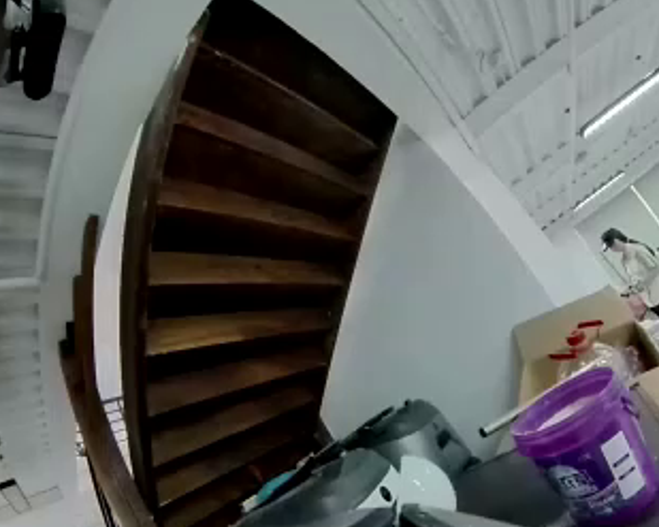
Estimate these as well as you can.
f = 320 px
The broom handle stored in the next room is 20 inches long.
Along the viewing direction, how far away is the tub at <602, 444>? 23 centimetres
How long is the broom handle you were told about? 20 inches
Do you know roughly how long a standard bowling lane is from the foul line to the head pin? It's 60 feet, or about 18.3 metres.
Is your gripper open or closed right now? I can't tell for sure, because the dark parts at the bottom of the view don't clearly show whether it's open or closed.
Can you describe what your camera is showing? A dark wooden staircase rises against white walls, with a purple bucket and an open cardboard box at the lower right and a person in a dark cap in the background.
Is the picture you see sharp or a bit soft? A bit soft
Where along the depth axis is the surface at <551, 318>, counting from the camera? 135 centimetres
